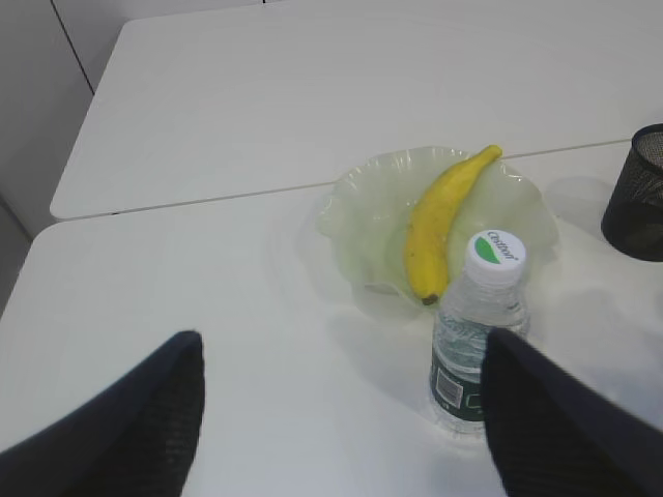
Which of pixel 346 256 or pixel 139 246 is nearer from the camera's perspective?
pixel 346 256

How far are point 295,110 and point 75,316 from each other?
0.40m

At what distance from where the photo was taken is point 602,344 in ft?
1.43

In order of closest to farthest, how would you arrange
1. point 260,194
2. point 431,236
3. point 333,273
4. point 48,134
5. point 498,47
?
point 431,236
point 333,273
point 260,194
point 498,47
point 48,134

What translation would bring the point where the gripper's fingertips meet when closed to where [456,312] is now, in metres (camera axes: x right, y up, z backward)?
(0.074, -0.018, -0.192)

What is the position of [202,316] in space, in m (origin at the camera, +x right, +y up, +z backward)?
(-0.124, -0.081, -0.486)

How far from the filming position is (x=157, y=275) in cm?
52.7

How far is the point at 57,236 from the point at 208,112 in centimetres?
27.6

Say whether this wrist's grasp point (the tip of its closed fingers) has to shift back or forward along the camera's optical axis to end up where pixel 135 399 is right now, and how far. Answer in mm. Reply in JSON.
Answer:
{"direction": "back", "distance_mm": 33}

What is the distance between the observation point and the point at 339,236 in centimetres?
49.7

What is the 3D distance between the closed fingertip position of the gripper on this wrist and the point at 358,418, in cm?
30.7

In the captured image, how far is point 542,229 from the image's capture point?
0.47m

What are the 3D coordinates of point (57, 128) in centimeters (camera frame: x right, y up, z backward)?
(-60.5, 22.6, -113.2)

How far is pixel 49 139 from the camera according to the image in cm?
114.6

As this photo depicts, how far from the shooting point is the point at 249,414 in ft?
1.36

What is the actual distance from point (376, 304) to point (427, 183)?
154 mm

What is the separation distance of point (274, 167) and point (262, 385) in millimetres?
300

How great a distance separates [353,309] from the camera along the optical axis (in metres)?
0.48

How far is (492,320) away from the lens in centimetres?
30.1

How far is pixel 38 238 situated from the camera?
1.901 feet

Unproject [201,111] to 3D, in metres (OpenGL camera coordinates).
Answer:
(-0.191, 0.176, -0.748)

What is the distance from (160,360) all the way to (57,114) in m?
1.19

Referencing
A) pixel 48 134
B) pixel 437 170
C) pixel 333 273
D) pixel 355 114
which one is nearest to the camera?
pixel 333 273

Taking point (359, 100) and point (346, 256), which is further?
point (359, 100)

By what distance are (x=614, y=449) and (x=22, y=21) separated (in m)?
1.17

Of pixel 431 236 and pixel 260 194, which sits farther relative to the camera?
pixel 260 194

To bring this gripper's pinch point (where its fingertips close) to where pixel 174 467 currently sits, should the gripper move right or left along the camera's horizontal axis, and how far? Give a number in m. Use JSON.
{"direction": "left", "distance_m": 0.034}
